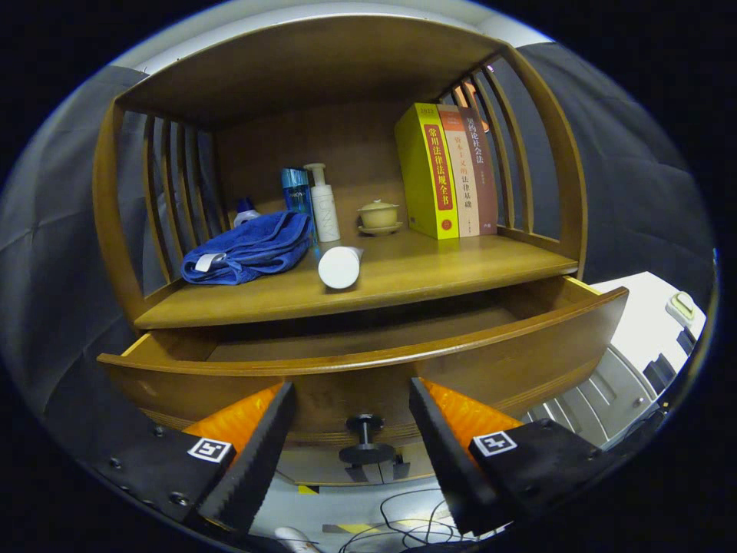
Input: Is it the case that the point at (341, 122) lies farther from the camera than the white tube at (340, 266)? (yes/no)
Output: Yes.
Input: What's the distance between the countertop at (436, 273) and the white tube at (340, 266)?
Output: About 10.1 cm.
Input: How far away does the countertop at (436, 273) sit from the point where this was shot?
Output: About 25.8 cm.
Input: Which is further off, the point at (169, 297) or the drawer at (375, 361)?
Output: The point at (169, 297).
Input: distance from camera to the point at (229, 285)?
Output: About 30.1 cm.
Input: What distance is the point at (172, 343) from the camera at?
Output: About 25.0 cm.
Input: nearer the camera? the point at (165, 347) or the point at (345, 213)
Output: The point at (165, 347).
